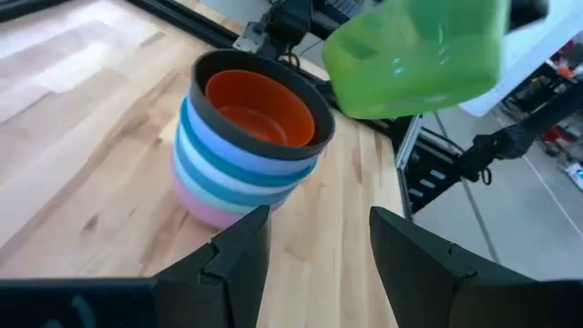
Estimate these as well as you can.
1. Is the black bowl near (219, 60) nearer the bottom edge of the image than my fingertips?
no
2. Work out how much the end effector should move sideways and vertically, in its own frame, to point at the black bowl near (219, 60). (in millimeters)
87 mm left, then 55 mm up
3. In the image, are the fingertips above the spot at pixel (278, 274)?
yes
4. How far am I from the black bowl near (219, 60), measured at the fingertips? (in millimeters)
approx. 248 mm
